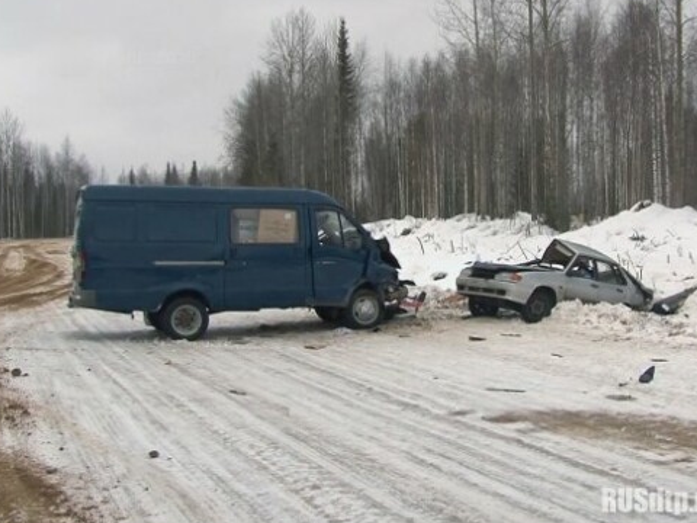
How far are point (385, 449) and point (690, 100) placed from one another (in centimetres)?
5221

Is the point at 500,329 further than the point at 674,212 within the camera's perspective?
No

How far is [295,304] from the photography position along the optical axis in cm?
1374

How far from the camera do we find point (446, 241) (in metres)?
30.7

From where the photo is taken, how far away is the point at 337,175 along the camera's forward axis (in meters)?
58.0

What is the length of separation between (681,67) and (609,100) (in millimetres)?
21280

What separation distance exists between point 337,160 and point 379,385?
49882mm

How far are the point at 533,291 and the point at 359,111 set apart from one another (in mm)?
51477

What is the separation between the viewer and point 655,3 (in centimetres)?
3228

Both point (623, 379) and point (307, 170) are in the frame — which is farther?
point (307, 170)

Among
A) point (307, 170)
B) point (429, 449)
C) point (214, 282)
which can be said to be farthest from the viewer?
point (307, 170)

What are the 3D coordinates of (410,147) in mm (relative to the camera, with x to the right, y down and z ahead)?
(4778, -8812, 58519)

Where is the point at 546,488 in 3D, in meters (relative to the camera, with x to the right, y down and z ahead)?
(1.41, 1.62, 5.36)

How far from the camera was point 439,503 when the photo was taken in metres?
5.09

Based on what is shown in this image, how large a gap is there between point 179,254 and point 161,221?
624 millimetres

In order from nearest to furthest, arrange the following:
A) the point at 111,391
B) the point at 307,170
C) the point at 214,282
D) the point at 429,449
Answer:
the point at 429,449 → the point at 111,391 → the point at 214,282 → the point at 307,170

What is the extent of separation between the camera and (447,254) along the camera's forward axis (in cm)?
2469

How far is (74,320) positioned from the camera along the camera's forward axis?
1632 cm

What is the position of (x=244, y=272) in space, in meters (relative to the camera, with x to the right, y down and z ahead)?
(-1.81, 0.19, 13.32)

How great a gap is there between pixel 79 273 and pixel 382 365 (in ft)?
17.5

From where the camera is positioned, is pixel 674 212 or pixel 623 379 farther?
pixel 674 212

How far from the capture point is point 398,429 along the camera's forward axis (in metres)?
7.04

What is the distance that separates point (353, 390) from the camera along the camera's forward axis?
888cm
